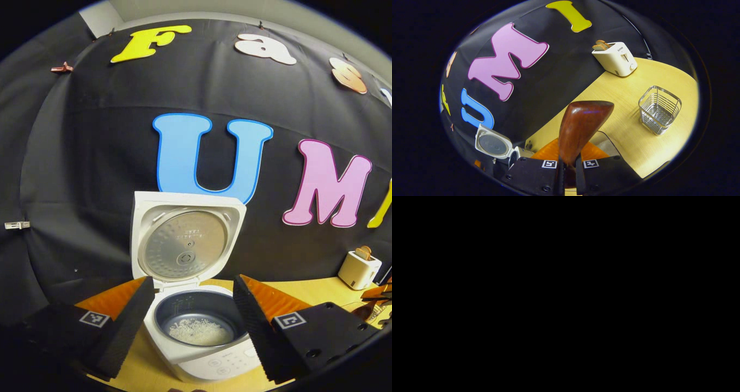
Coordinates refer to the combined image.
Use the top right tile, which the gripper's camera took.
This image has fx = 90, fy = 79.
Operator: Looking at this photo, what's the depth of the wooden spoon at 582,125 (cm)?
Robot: The depth is 6.1 cm.
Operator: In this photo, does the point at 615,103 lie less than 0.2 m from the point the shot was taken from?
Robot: no
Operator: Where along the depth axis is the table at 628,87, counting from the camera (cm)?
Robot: The table at 628,87 sits about 30.0 cm away.
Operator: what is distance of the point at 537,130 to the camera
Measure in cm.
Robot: I'd say 59.7 cm.
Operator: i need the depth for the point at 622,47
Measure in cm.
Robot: Somewhere near 23.2 cm.
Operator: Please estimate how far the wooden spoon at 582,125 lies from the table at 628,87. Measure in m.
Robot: Roughly 0.358 m in a straight line.
